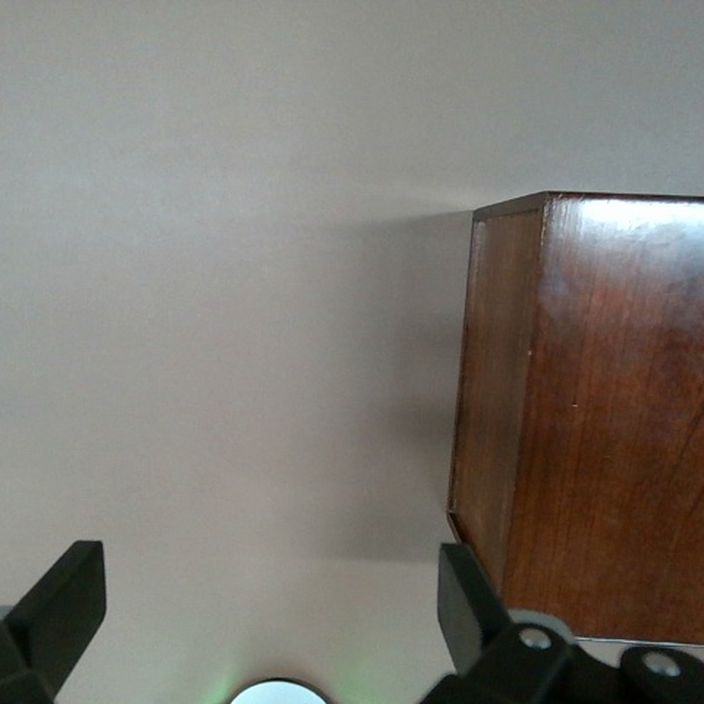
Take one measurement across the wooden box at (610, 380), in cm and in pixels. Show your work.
Physical span ≈ 34.0 cm
Opposite edges: (610, 195), (610, 637)
Span in pixels = 637 − 195 = 442 px
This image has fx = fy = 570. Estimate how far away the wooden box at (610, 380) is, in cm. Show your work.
Distance from the camera = focal length × physical span ÷ span in pixels = 570 × 34.0 ÷ 442 = 43.8 cm
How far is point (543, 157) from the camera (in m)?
0.584
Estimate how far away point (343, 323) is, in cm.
62.6
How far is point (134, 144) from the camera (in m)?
0.601
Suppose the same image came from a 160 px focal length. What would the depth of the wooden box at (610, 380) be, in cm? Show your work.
Distance from the camera = focal length × physical span ÷ span in pixels = 160 × 34.0 ÷ 442 = 12.3 cm
